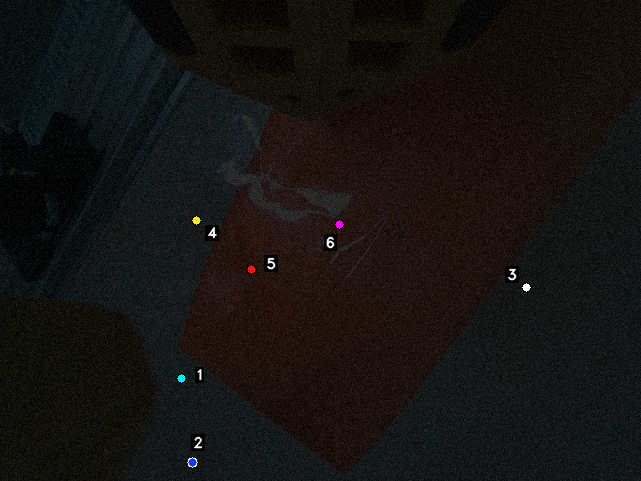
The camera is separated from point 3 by 0.219 metres.
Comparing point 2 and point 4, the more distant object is point 2.
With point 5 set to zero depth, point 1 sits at 0.256 metres.
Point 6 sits 0.095 metres from the camera.
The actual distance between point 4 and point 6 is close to 0.254 metres.
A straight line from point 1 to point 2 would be 0.088 metres long.
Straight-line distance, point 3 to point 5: 0.175 metres.
